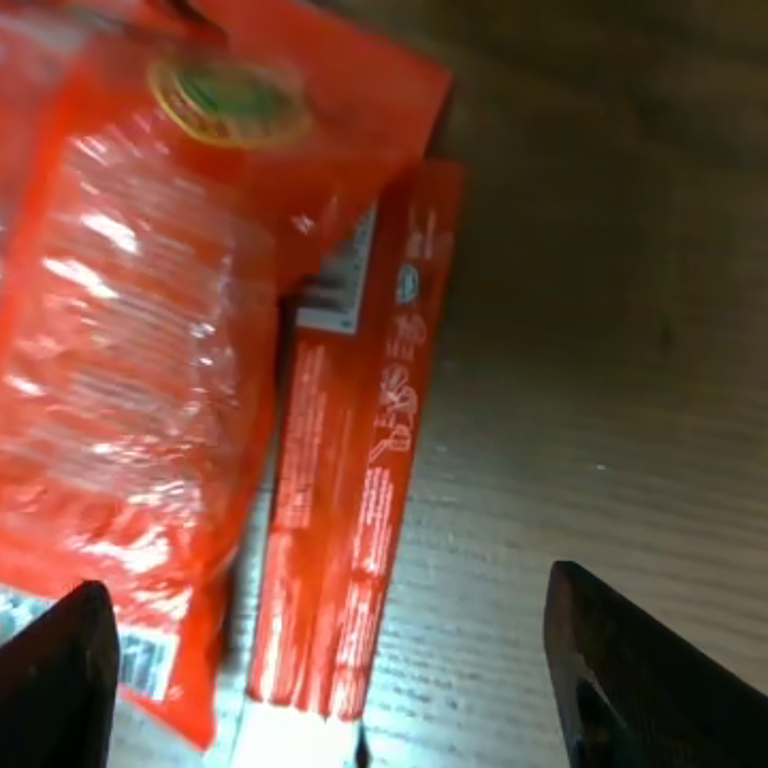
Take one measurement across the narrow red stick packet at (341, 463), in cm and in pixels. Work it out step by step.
Real size ≈ 2.8 cm
Endpoints: (279, 452), (407, 476)
Apparent size = √((407 − 279)² + (476 − 452)²) = 130 px
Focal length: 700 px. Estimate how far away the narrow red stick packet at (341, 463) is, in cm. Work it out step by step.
Distance = focal length × real size ÷ apparent size = 700 × 2.8 ÷ 130 = 15.1 cm
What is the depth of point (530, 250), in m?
0.150
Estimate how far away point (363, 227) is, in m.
0.145
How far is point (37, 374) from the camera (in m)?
0.127
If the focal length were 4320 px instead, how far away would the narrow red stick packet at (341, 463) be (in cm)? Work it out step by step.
Distance = focal length × real size ÷ apparent size = 4320 × 2.8 ÷ 130 = 93.0 cm
